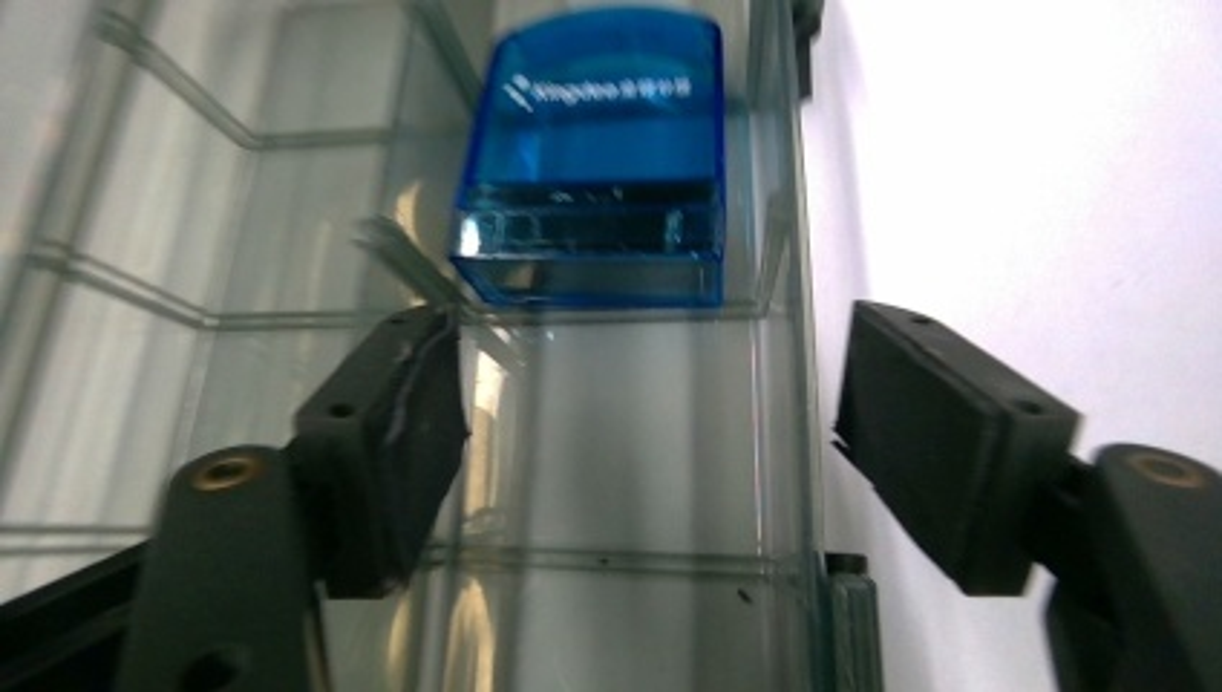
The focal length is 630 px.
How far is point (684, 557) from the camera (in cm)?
11.4
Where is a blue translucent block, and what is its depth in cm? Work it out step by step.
Location: (592, 191)
Edges: (468, 158), (721, 158)
Size in the image = 721 - 468 = 253 px
True size ≈ 4.8 cm
Depth = focal length · true size / size in the image = 630 · 4.8 / 253 = 12.0 cm
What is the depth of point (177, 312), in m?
0.146
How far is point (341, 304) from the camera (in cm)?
14.3
